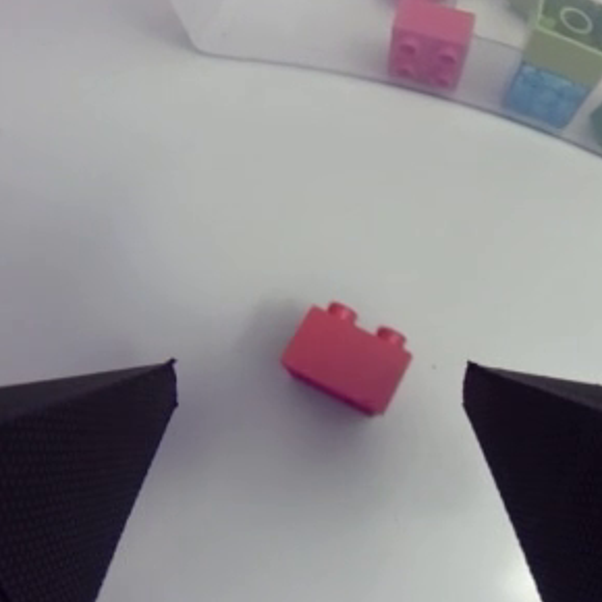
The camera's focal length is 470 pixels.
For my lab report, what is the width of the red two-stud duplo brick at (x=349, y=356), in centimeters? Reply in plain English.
Measured across, the red two-stud duplo brick at (x=349, y=356) comes to 2 centimeters.
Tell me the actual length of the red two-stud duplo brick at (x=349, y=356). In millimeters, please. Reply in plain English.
Based on the photo, the length of the red two-stud duplo brick at (x=349, y=356) is estimated at 32 millimeters.
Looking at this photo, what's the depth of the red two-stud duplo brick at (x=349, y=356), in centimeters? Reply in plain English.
The red two-stud duplo brick at (x=349, y=356) appears at a camera distance of 13 centimeters.
